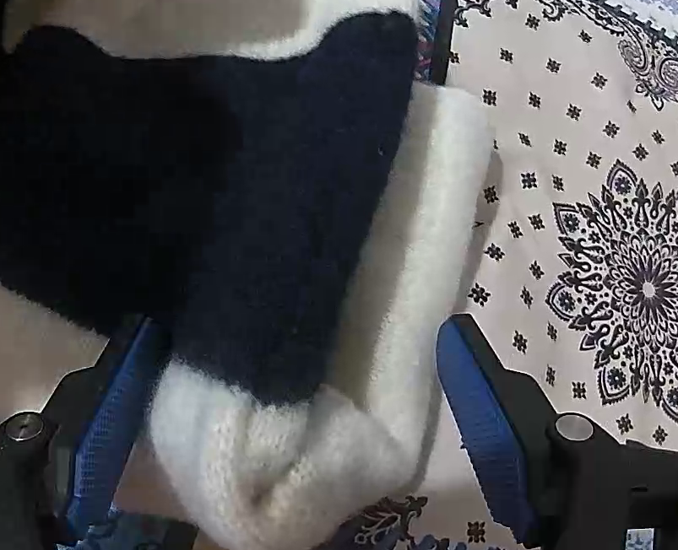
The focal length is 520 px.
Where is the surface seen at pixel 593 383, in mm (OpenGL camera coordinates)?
(90, -41, -167)

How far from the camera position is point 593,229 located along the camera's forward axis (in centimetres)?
18.9

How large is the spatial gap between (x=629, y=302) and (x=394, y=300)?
113mm

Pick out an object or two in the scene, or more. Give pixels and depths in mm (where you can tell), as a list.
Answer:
- fluffy cream-and-navy knitted sweater (227,179)
- patchwork bedspread (649,111): 200 mm

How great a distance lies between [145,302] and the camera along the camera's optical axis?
12.1 centimetres

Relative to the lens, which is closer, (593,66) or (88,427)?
(88,427)

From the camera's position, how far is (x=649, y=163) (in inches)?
7.68

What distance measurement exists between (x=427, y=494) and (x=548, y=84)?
170mm

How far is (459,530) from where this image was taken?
0.121 metres

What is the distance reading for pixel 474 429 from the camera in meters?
0.094

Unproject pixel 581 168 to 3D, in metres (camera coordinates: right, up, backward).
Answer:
(0.102, 0.041, -0.198)

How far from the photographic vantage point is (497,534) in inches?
4.92

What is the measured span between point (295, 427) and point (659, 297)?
161mm

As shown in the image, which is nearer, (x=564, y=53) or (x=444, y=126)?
(x=444, y=126)

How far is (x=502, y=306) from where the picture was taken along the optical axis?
0.511ft

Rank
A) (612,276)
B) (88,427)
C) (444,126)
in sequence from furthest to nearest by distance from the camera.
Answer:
(612,276)
(444,126)
(88,427)

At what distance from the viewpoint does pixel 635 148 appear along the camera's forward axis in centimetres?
19.5

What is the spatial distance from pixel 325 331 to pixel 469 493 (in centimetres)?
5.9
